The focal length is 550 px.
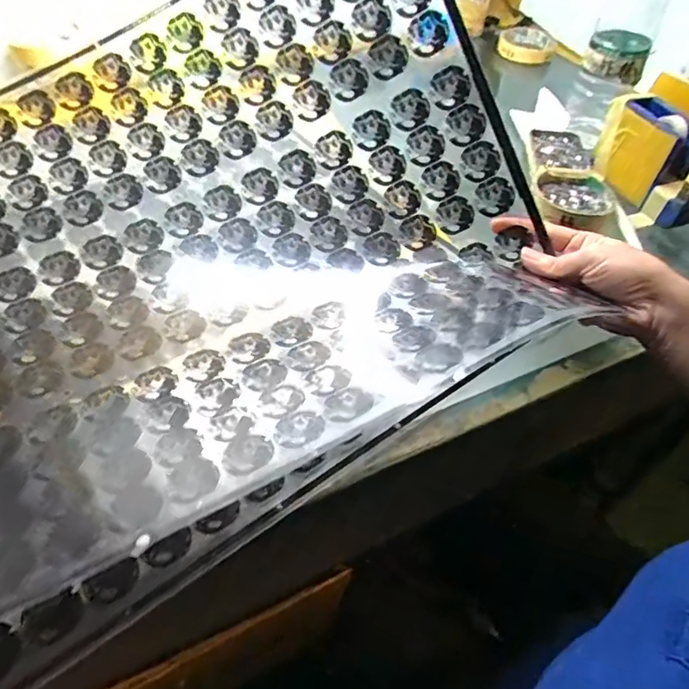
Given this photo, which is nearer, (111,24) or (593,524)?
(593,524)

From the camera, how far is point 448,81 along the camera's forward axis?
422mm

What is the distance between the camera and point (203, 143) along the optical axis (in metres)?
0.453

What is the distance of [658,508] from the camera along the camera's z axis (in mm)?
470

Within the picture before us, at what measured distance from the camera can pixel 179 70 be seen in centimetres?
44.7

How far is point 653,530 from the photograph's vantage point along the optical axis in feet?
1.557

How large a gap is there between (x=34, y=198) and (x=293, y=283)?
220 mm

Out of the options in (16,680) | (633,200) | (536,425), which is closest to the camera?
(16,680)

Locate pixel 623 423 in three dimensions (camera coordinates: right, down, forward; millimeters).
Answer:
(230, 65, 457)

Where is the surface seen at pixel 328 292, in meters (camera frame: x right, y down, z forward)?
(-0.012, -0.040, 0.426)

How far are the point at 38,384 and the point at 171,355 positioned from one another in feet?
0.295

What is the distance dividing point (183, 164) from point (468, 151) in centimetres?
22.9

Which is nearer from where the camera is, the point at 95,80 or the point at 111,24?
the point at 95,80

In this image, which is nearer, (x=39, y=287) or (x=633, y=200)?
(x=39, y=287)

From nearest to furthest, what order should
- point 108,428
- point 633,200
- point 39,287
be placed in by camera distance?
point 108,428
point 39,287
point 633,200

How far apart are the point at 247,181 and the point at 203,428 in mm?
216

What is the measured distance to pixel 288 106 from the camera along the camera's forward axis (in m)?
0.449

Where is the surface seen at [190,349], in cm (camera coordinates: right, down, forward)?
(-11.0, 0.3, 39.6)

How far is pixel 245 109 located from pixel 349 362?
23.2 cm

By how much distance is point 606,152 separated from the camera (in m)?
0.607

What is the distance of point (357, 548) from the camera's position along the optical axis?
20.83 inches

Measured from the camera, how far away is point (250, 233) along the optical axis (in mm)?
450

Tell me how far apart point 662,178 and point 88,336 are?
0.558 meters
